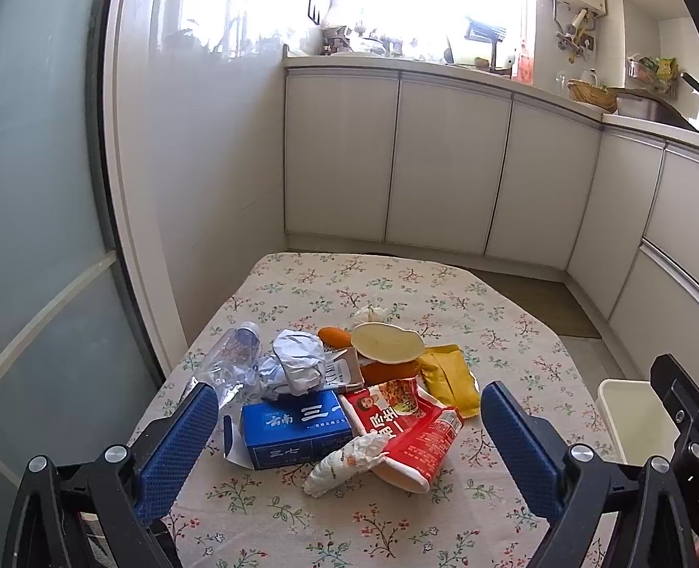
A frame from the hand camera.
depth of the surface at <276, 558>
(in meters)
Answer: Roughly 0.204 meters.
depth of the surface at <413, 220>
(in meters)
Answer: Roughly 1.186 meters.
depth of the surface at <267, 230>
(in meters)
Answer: Roughly 1.086 meters.
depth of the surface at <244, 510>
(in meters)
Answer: Roughly 0.243 meters.
